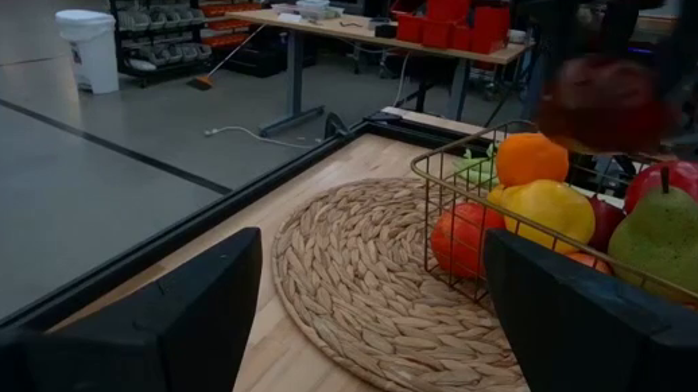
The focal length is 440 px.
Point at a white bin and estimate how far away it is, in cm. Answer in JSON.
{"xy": [86, 27], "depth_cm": 337.9}
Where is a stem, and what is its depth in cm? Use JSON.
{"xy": [664, 170], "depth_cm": 37.5}
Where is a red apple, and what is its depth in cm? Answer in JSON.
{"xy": [608, 213], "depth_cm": 42.2}
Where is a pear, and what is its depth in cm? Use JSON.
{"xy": [670, 240], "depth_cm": 30.8}
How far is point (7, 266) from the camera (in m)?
1.719
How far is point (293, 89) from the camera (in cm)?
328.6
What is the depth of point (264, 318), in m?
0.398
